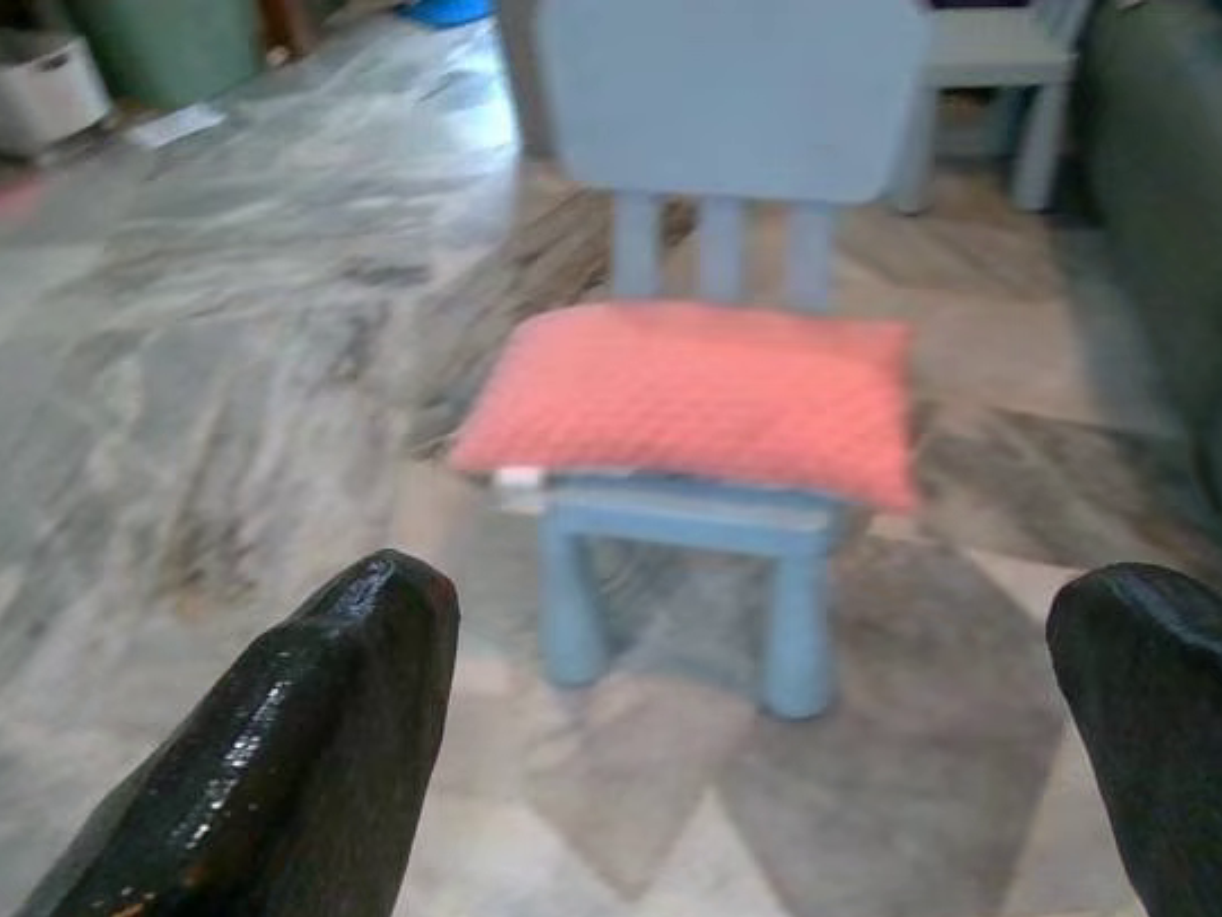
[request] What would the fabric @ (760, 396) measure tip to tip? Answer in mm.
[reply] Best guess, 404 mm.
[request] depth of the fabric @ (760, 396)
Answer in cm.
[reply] Roughly 85.4 cm from the viewpoint.
